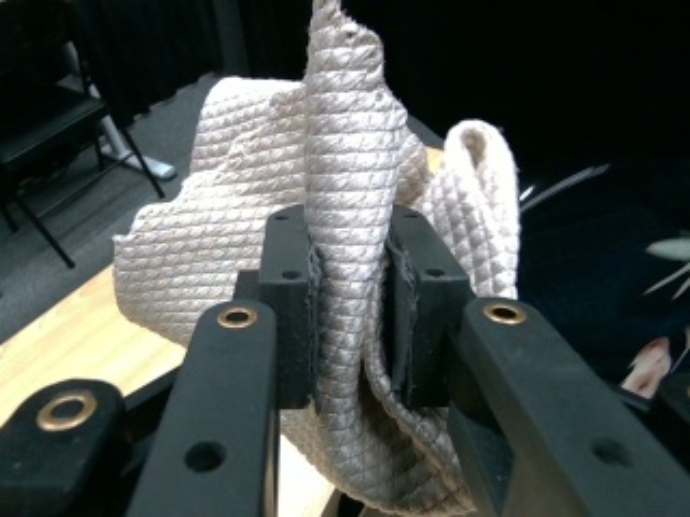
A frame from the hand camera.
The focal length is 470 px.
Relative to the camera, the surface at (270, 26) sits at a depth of 127.1 cm.
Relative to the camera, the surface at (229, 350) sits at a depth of 6.5 cm.
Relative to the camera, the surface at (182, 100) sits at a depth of 227.9 cm.
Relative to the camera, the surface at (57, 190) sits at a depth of 182.5 cm.
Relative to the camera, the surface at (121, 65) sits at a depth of 195.6 cm.
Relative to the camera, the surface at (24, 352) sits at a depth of 41.1 cm.
